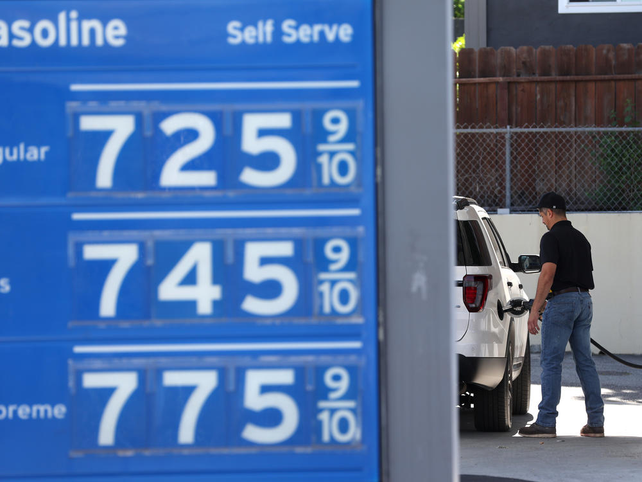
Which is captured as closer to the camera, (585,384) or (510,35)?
(585,384)

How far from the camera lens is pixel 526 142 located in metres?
28.7

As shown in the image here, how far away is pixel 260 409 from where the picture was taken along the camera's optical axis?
234 inches

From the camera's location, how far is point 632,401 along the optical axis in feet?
63.5

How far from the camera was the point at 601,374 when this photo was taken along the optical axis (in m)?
23.2

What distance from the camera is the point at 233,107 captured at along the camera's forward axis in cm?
595

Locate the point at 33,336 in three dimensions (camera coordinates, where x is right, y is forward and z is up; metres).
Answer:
(-0.97, 5.94, -0.32)

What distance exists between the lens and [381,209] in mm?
5906

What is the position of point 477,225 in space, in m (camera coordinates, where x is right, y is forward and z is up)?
(1.37, 15.42, 0.14)

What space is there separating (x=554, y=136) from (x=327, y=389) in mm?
23079

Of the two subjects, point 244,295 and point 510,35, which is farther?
point 510,35

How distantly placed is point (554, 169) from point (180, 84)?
2320cm

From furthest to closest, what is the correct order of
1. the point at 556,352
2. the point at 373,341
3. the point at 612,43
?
1. the point at 612,43
2. the point at 556,352
3. the point at 373,341

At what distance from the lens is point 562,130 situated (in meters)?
27.2

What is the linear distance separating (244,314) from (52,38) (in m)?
1.15

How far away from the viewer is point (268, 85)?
595 centimetres

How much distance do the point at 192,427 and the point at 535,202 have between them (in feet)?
76.5

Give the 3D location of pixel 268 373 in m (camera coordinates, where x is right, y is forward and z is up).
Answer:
(-0.18, 5.92, -0.44)

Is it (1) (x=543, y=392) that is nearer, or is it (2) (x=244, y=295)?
(2) (x=244, y=295)

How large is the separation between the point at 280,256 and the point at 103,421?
0.81 meters

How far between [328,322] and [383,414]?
14.2 inches

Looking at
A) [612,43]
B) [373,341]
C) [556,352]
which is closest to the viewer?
[373,341]

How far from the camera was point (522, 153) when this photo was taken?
2867cm
